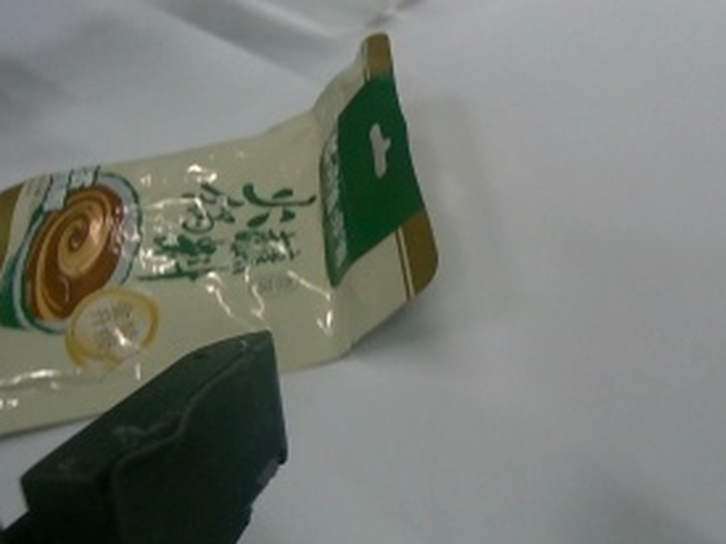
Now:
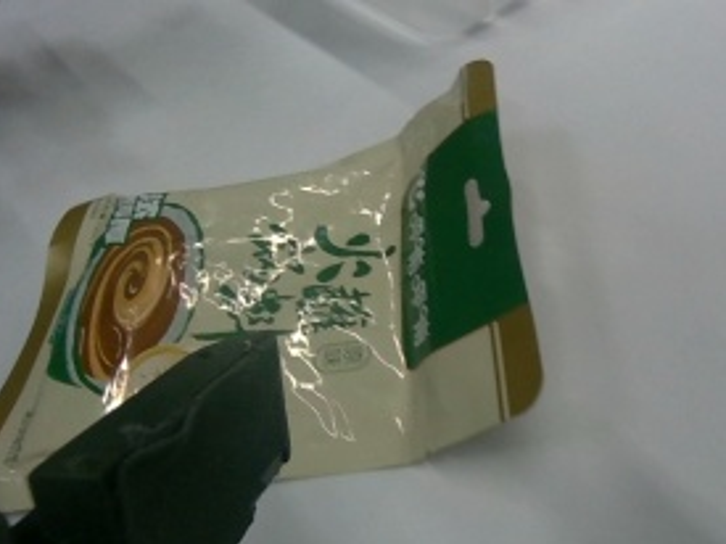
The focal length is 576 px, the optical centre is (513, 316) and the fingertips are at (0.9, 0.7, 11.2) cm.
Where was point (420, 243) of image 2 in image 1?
[335, 184]
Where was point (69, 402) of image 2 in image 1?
[22, 344]
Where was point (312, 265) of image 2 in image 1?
[242, 215]
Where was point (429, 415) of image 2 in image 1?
[350, 315]
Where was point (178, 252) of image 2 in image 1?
[116, 211]
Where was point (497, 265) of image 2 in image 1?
[399, 185]
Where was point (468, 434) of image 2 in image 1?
[383, 317]
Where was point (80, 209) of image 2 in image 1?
[14, 190]
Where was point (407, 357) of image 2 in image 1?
[331, 278]
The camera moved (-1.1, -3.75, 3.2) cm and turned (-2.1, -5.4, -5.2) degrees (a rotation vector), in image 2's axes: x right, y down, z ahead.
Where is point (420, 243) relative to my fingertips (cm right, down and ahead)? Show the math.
In image 1: (335, 184)
Lens distortion: small
Corrected for the turn = (335, 184) rotated by (2.1, 5.4, 5.2) degrees = (405, 152)
Disparity in y = 152 − 243 = -91 px
Pixels from centre = 152 − 316 = -164 px
Depth = (focal length × move down − pixels from centre × move ahead) ÷ disparity = (576 × (-3.75) − (-164) × 3.2) ÷ (-91) = (-2160 − (-524.8)) ÷ (-91) = -1635.2 ÷ (-91) = 18.0 cm
Right of the camera = (x − centre x) × depth ÷ focal length = (420 − 513) × 18.0 ÷ 576 = -2.9 cm
Down from the camera = (y − centre y) × depth ÷ focal length = (243 − 316) × 18.0 ÷ 576 = -2.3 cm
Offset = (right, down, depth) − fingertips = (-2.9, -2.3, 18.0) − (0.9, 0.7, 11.2) = (-3.8, -3.0, 6.8) cm
Is that point where the fingertips would close? no
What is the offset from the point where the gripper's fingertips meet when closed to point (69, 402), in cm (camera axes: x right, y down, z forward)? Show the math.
In image 1: (22, 344)
Lens distortion: small
Corrected for the turn = (22, 344) rotated by (2.1, 5.4, 5.2) degrees = (109, 283)
Disparity in y = 283 − 402 = -119 px
Pixels from centre = 283 − 316 = -33 px
Depth = (focal length × move down − pixels from centre × move ahead) ÷ disparity = (576 × (-3.75) − (-33) × 3.2) ÷ (-119) = (-2160 − (-105.6)) ÷ (-119) = -2054.4 ÷ (-119) = 17.3 cm
Right of the camera = (x − centre x) × depth ÷ focal length = (69 − 513) × 17.3 ÷ 576 = -13.3 cm
Down from the camera = (y − centre y) × depth ÷ focal length = (402 − 316) × 17.3 ÷ 576 = 2.6 cm
Offset = (right, down, depth) − fingertips = (-13.3, 2.6, 17.3) − (0.9, 0.7, 11.2) = (-14.2, 1.9, 6.1) cm
Is that point where the fingertips would close? no
